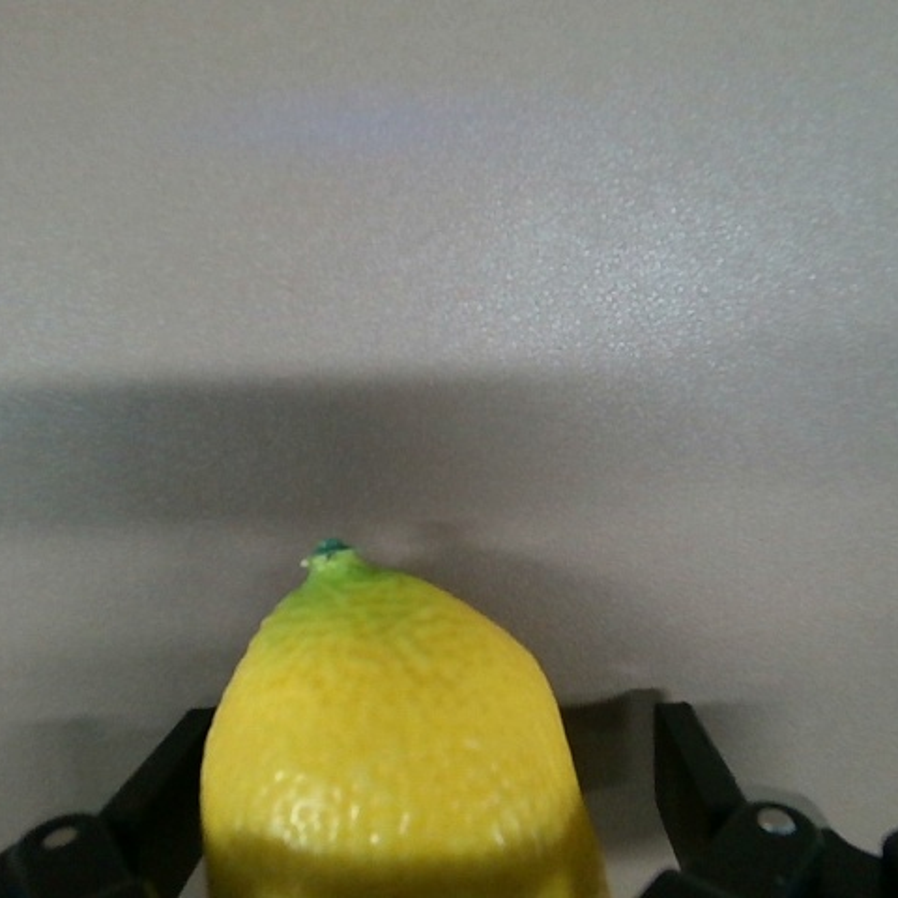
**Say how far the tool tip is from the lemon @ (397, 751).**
Around 2.8 inches.

